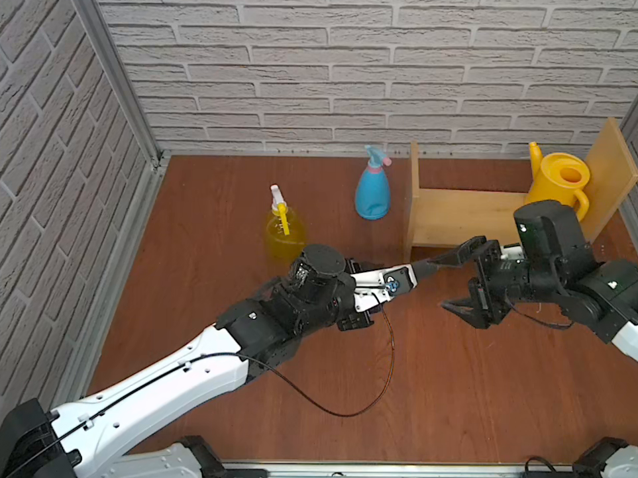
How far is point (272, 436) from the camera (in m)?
0.817
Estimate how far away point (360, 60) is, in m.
1.057
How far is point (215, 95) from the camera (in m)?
1.136
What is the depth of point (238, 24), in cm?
99.0
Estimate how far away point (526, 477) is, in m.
0.769
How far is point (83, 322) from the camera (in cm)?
97.8
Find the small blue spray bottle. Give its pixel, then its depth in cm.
(372, 196), 105.4 cm
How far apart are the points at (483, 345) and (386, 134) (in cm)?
56.4
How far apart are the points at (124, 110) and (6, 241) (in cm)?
45.8
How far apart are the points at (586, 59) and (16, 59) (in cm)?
109.0
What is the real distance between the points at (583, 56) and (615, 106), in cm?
18.3
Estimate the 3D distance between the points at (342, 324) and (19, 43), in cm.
68.3
